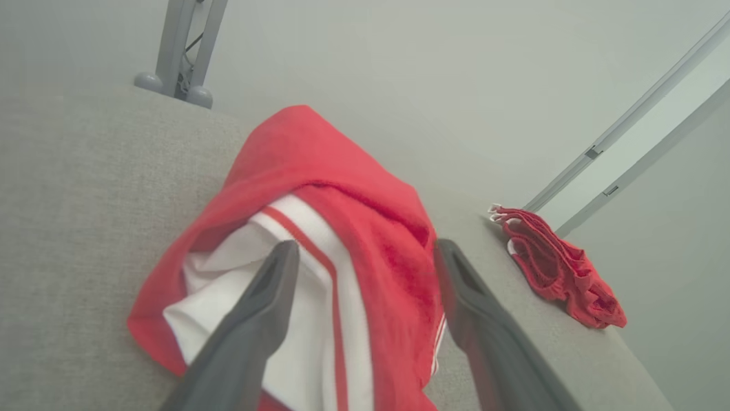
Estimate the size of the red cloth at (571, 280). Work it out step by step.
Actual size ≈ 18.2 cm
Endpoints: (503, 228), (626, 322)
Apparent size = √((626 − 503)² + (322 − 228)²) = 155 px
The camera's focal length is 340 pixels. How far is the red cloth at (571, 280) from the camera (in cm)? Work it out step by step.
Distance from the camera = focal length × actual size / apparent size = 340 × 18.2 / 155 = 39.9 cm
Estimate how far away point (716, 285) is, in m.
0.71
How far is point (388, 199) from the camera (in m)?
0.15
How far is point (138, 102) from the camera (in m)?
0.26
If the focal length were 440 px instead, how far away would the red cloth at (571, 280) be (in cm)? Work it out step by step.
Distance from the camera = focal length × actual size / apparent size = 440 × 18.2 / 155 = 51.7 cm
